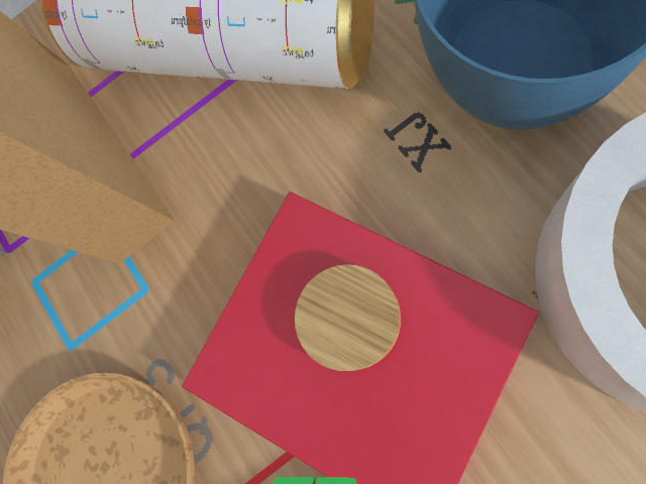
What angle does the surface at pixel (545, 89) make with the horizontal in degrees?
around 90 degrees
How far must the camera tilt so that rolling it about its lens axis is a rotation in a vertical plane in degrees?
around 73 degrees
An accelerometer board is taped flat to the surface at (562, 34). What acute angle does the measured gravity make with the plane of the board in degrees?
around 90 degrees
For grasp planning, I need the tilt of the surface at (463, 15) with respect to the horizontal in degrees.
around 66 degrees
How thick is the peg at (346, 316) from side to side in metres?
around 0.04 metres
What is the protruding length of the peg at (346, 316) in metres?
around 0.01 metres
